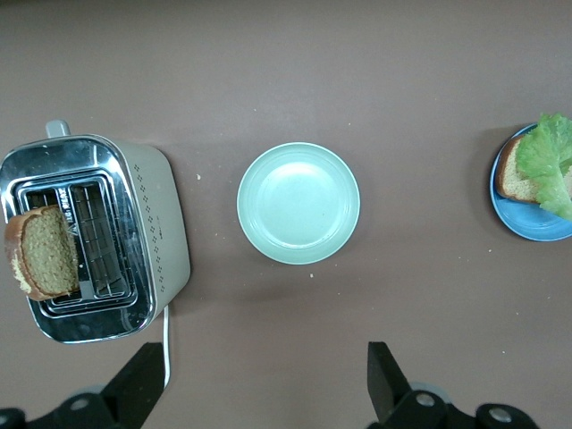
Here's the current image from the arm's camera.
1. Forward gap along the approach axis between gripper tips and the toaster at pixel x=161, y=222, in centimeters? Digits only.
31
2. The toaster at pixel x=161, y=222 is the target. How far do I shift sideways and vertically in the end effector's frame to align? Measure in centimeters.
left 17 / up 3
